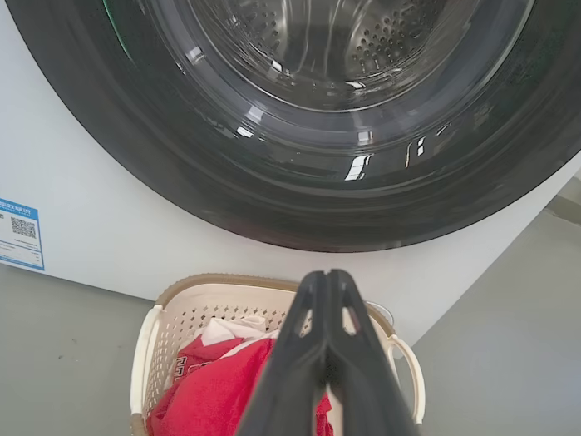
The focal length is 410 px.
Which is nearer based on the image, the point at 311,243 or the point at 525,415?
the point at 311,243

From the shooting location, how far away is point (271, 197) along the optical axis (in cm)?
39.5

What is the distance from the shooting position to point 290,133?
390 millimetres

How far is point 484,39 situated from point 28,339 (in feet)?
1.748

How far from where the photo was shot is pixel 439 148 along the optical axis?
36.0 cm

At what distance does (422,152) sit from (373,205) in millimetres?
67

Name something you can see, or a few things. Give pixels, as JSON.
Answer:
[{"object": "perforated drum", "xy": [393, 51]}]

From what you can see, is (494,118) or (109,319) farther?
(109,319)

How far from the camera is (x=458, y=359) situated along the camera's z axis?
0.647 meters

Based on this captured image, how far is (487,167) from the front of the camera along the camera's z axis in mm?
348

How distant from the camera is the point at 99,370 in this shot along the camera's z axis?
1.477 feet

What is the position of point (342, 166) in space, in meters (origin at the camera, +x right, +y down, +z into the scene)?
(0.049, -0.050, 0.386)

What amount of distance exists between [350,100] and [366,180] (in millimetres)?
80

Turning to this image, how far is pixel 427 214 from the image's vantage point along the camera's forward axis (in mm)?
379

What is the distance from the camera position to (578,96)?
29.6cm

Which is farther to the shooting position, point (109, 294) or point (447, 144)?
point (109, 294)

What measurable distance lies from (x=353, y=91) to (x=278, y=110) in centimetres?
7.5

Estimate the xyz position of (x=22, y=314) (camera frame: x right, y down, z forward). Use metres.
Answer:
(-0.290, 0.104, 0.460)
